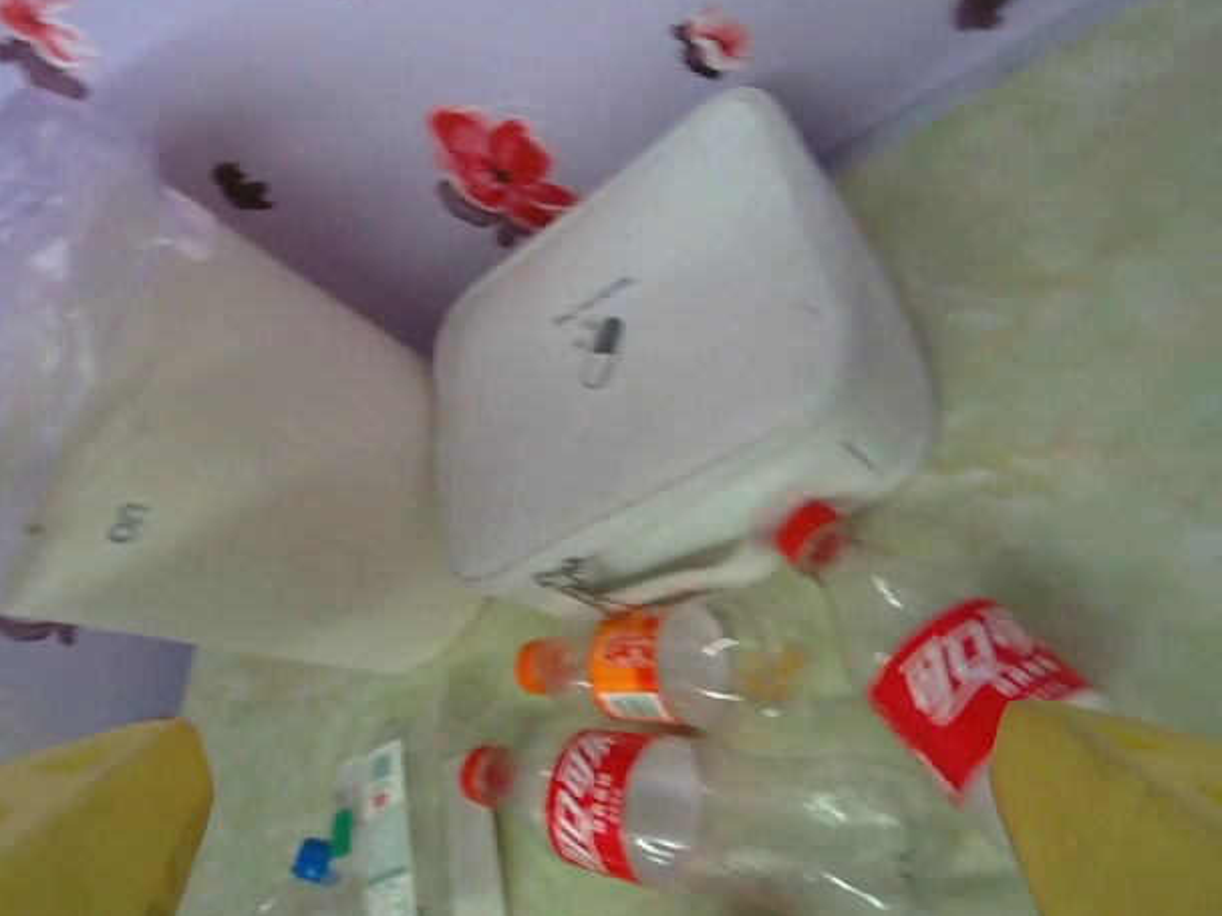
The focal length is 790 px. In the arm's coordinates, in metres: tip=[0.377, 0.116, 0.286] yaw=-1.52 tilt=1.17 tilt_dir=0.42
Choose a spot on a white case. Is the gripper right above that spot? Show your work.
White case: at (691, 361)
Where the gripper would land: (1123, 885)
Error right in the picture ≈ -0.082 m
Error up in the picture ≈ 0.213 m
Picture right, in the arm's axes = (cos(yaw), sin(yaw)) = (cos(-1.52), sin(-1.52)) = (0.051, -0.999)
Picture up, in the arm's axes = (-sin(yaw), cos(yaw)) = (0.999, 0.051)
Move = error right × picture right + error up × picture up = -0.082 × (0.051, -0.999) + 0.213 × (0.999, 0.051) = (0.209, 0.093) m
New position = tip + move = (0.377, 0.116) + (0.209, 0.093) = (0.586, 0.209) m
Distance to move = √(0.209² + 0.093²) = 0.229 m
Lined up (within 0.02 m)? 0.229 ≥ 0.02, so no
